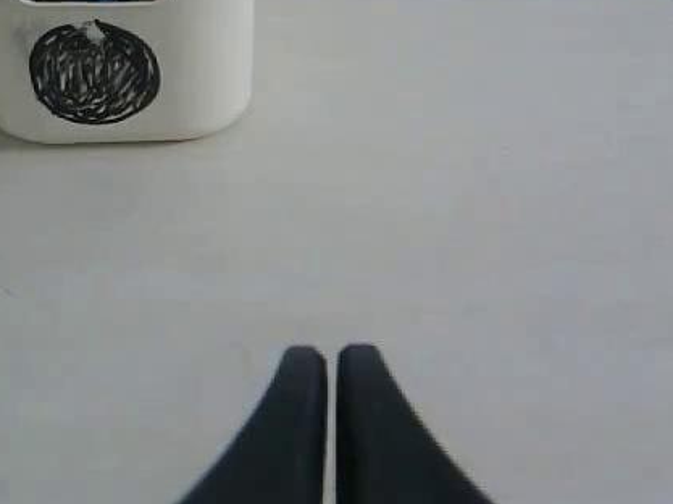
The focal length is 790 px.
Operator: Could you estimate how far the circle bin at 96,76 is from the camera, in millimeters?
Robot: 429 millimeters
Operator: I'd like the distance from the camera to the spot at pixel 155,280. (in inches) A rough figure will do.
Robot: 15 inches
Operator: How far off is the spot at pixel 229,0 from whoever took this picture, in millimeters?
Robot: 422 millimeters
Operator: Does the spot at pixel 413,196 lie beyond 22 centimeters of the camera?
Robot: yes
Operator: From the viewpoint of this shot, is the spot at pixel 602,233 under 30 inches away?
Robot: yes
